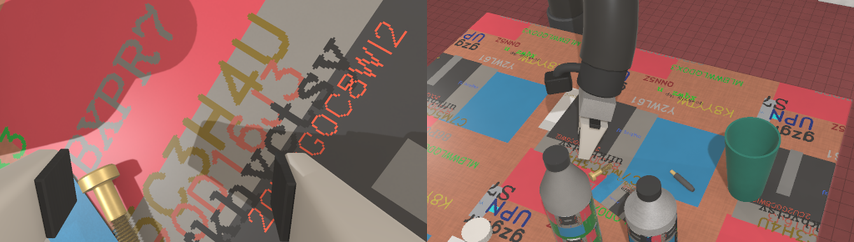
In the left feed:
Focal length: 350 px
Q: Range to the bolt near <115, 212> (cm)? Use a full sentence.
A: The distance between the lens and the bolt near <115, 212> is 12.9 cm.
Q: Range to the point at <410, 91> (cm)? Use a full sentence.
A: The distance between the lens and the point at <410, 91> is 11.3 cm.
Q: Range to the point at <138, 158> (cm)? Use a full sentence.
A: The distance between the lens and the point at <138, 158> is 13.8 cm.
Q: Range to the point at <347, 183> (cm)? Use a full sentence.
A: The distance between the lens and the point at <347, 183> is 11.9 cm.
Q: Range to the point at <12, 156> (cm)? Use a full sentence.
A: The distance between the lens and the point at <12, 156> is 15.4 cm.
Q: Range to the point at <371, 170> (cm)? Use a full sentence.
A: The distance between the lens and the point at <371, 170> is 11.7 cm.
